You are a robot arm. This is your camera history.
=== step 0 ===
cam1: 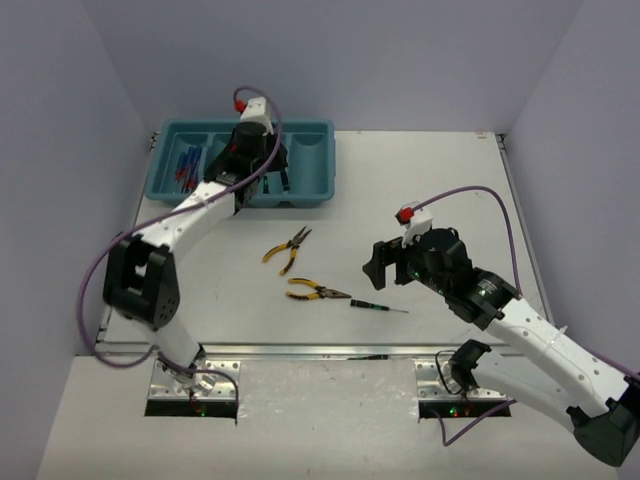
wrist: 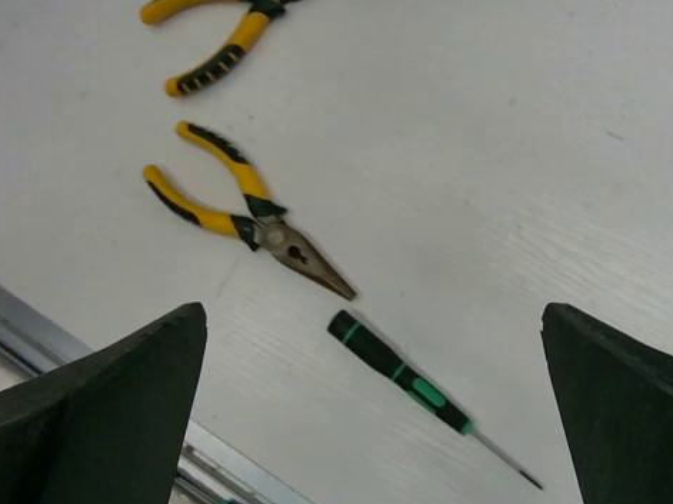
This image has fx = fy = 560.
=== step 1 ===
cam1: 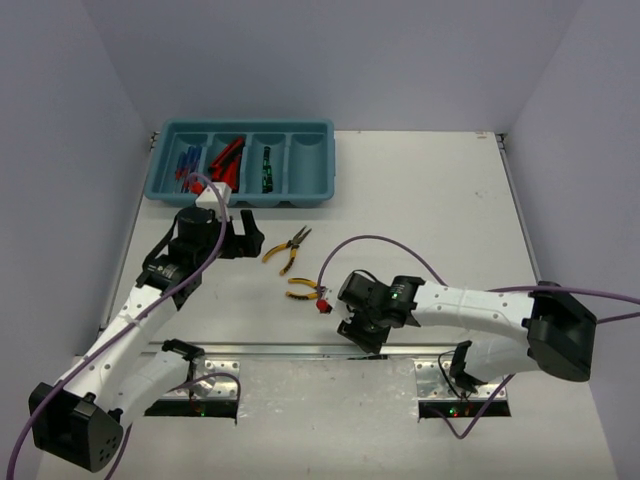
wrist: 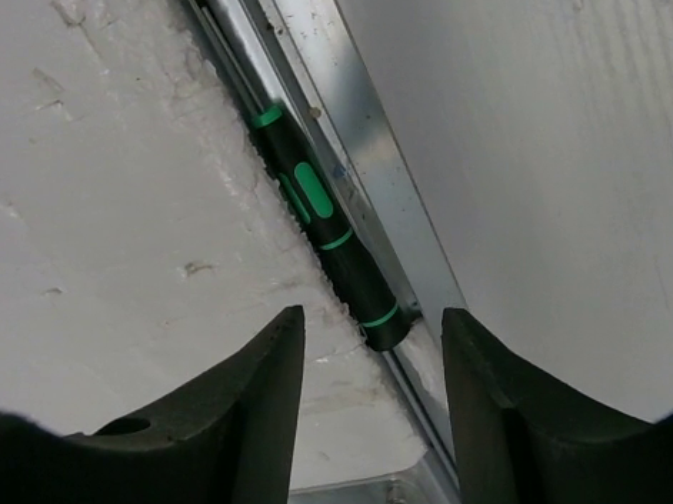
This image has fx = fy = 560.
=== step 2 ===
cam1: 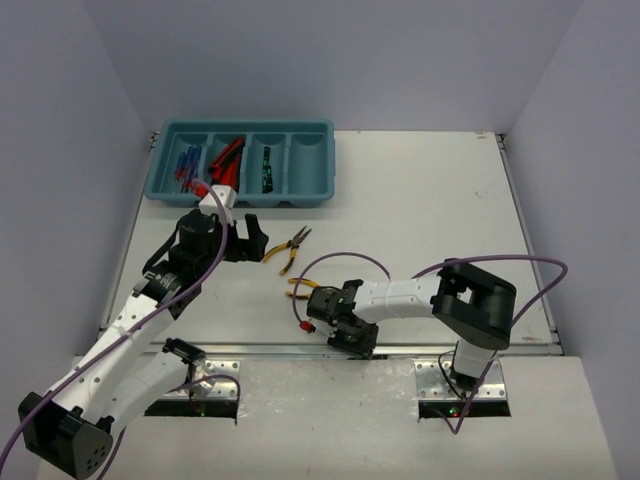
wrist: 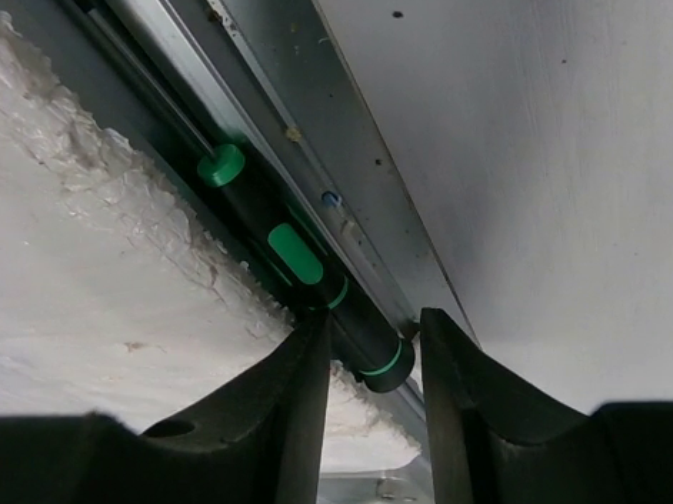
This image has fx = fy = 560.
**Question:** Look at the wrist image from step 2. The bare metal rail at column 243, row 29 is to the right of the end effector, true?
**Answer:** No

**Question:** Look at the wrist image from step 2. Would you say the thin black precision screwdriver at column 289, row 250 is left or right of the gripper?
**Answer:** Left

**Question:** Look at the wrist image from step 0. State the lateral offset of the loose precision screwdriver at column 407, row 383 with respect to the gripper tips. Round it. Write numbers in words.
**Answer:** Two centimetres to the right

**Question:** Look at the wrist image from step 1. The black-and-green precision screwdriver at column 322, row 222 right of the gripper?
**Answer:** No

